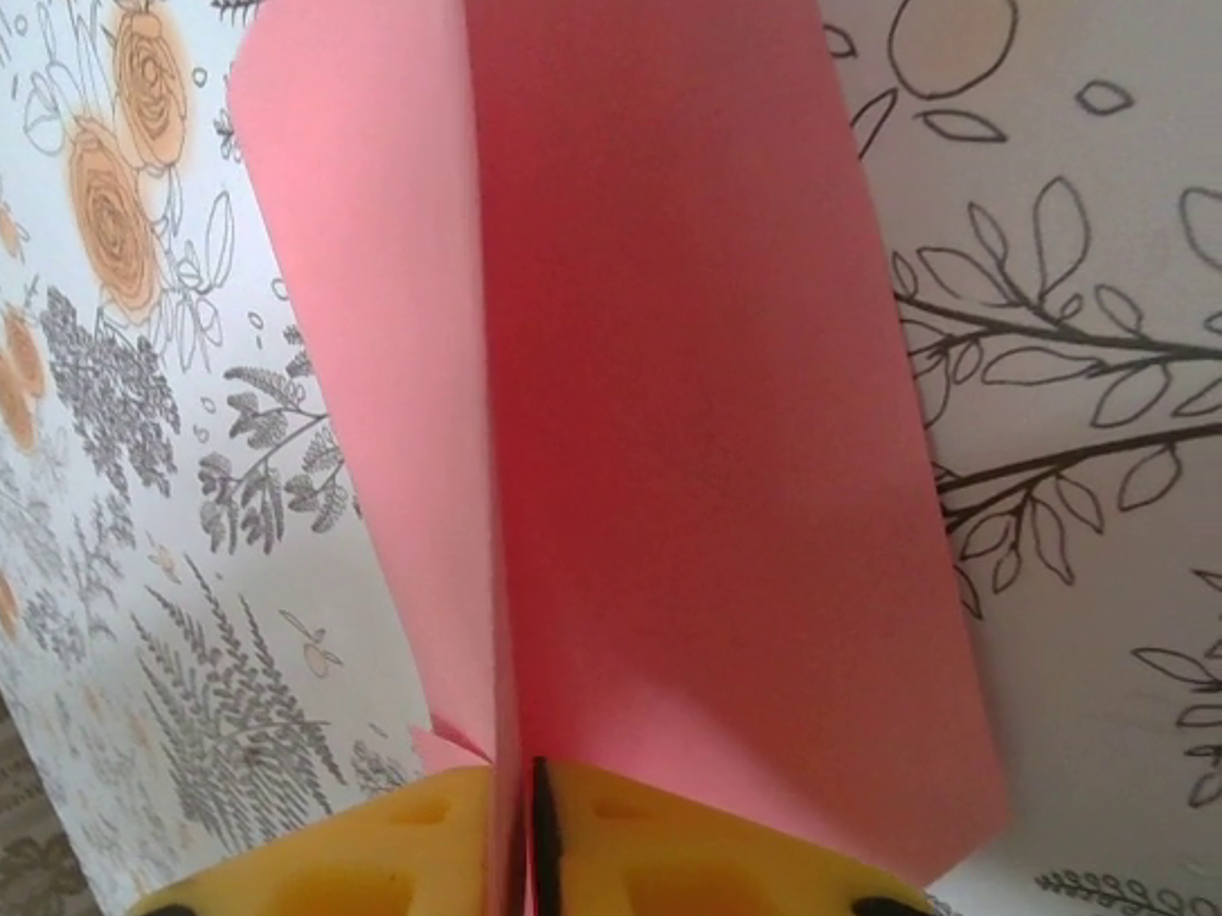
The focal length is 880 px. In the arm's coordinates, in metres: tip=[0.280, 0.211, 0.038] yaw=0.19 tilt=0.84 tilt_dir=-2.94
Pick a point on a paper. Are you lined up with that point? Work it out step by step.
Paper: pixel (739, 638)
Where the gripper would land if it went straight down: (627, 723)
Offset right in the picture: about 0.011 m
Offset up in the picture: about 0.016 m
Picture right, in the arm's axes = (cos(yaw), sin(yaw)) = (cos(0.19), sin(0.19)) = (0.982, 0.189)
Picture up, in the arm's axes = (-sin(yaw), cos(yaw)) = (-0.189, 0.982)
Move = offset right * picture right + offset up * picture up = 0.011 * (0.982, 0.189) + 0.016 * (-0.189, 0.982) = (0.008, 0.018) m
Goal = tip + move = (0.280, 0.211) + (0.008, 0.018) = (0.288, 0.229) m
Length of the move = sqrt(0.008^2 + 0.018^2) = 0.01970 m
Lined up (within 0.02 m)? 0.01970 < 0.02, so yes
